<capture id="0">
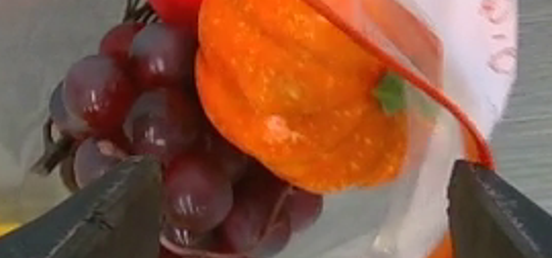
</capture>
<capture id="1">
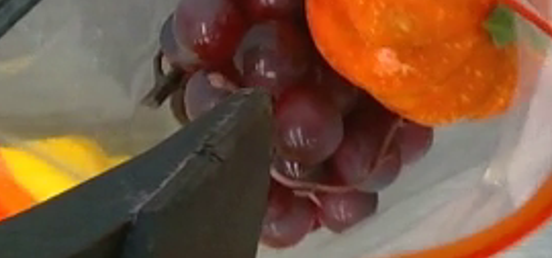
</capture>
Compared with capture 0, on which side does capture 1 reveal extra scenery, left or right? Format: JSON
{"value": "left"}

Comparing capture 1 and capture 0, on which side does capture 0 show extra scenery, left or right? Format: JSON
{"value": "right"}

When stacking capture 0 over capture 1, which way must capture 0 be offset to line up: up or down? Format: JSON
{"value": "up"}

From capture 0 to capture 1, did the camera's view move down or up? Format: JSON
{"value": "down"}

